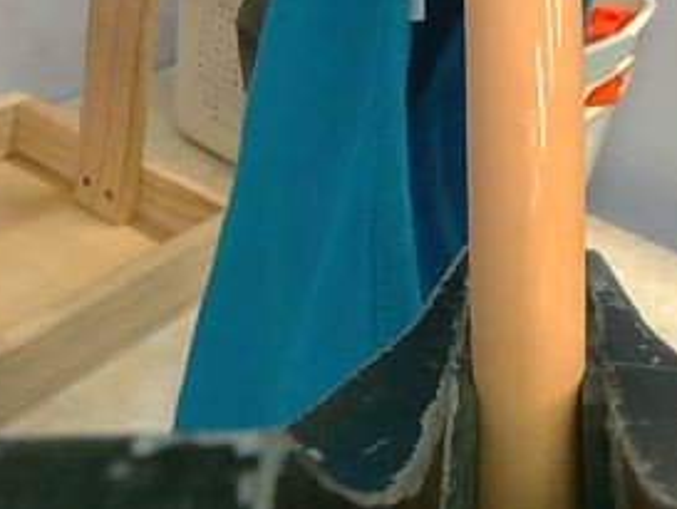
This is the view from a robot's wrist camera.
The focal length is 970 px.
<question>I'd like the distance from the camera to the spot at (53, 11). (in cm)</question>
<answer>Looks like 91.8cm.</answer>
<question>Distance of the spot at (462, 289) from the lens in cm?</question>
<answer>12.3cm from the camera.</answer>
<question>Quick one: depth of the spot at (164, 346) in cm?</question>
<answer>It's 65.7cm away.</answer>
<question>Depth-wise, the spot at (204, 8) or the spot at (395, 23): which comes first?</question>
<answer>The spot at (395, 23), it seems.</answer>
